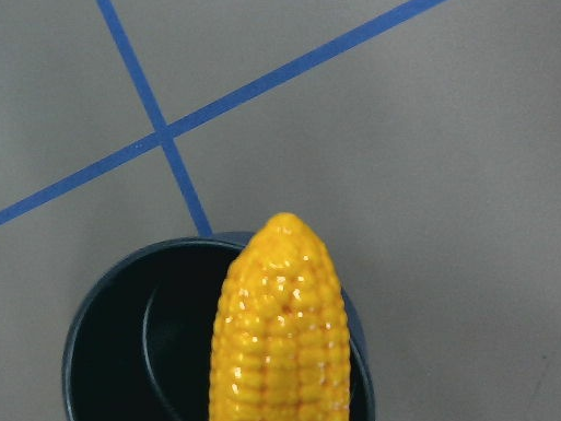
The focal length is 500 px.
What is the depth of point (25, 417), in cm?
40.1
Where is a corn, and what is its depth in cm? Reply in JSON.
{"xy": [280, 342], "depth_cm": 13.3}
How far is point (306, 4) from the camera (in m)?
0.324
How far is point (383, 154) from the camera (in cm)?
31.7
